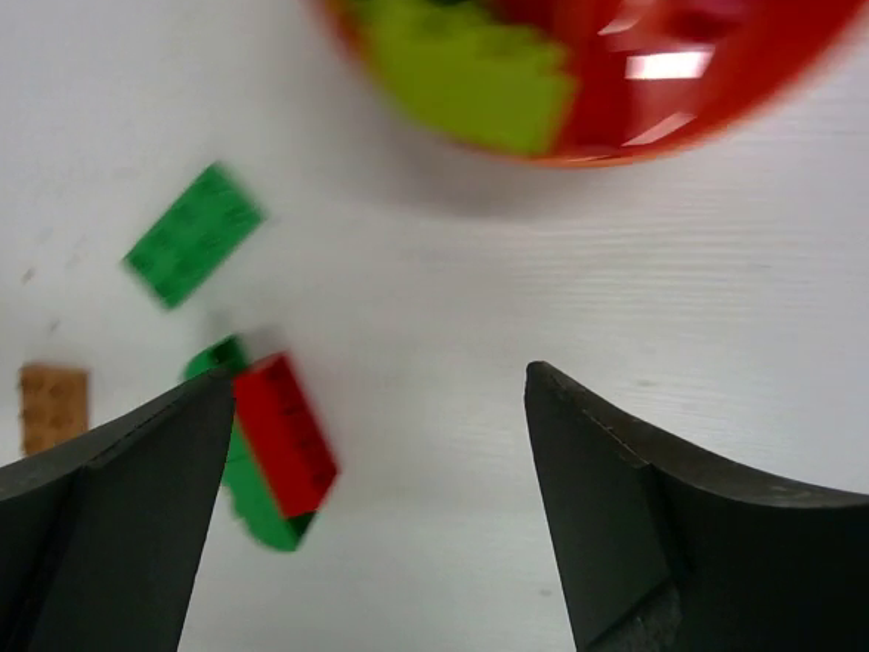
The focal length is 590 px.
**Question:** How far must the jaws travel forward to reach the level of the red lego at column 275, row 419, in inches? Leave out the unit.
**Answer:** 1.4

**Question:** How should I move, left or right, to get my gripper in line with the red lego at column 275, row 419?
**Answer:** left

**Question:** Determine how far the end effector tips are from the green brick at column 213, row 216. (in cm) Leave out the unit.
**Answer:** 13.6

